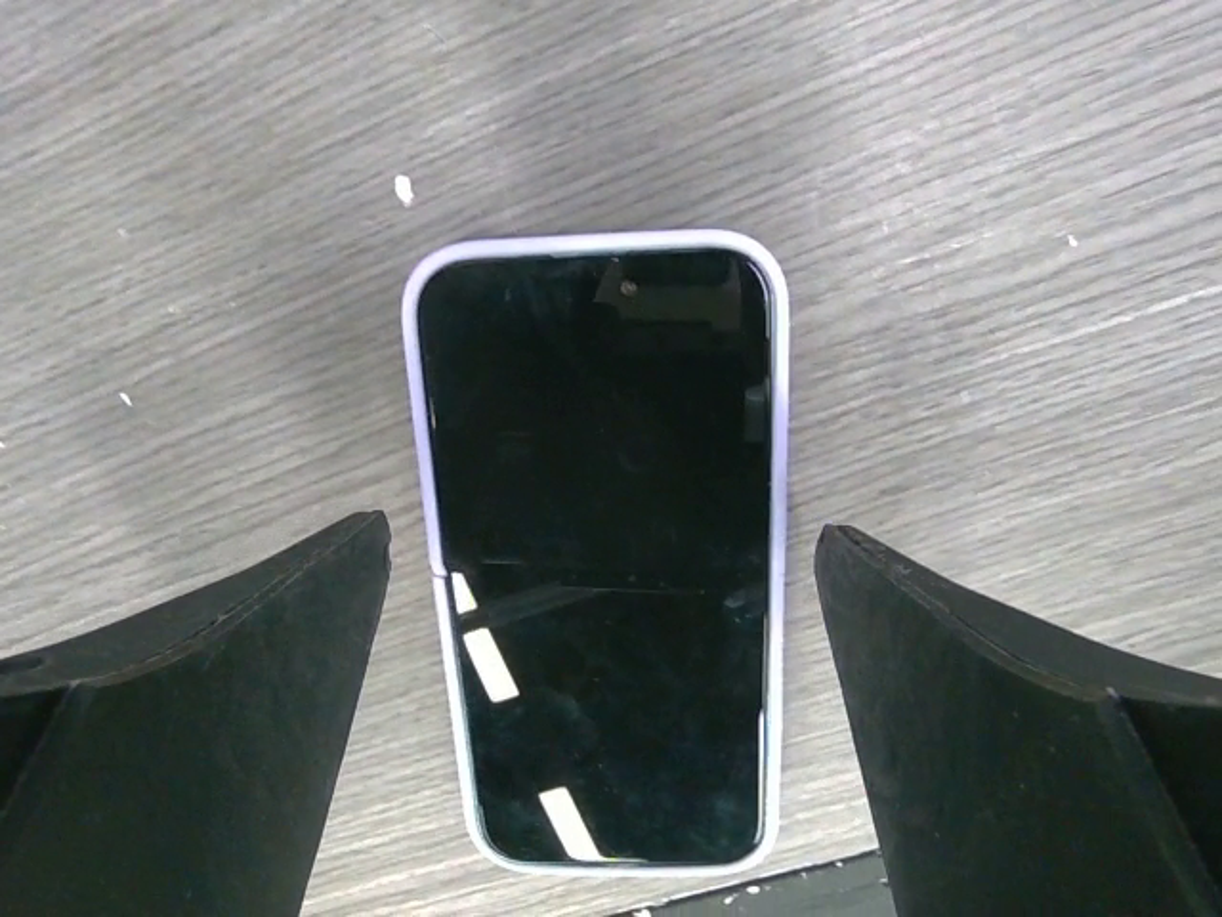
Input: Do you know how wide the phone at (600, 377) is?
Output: The width of the phone at (600, 377) is 7.6 cm.
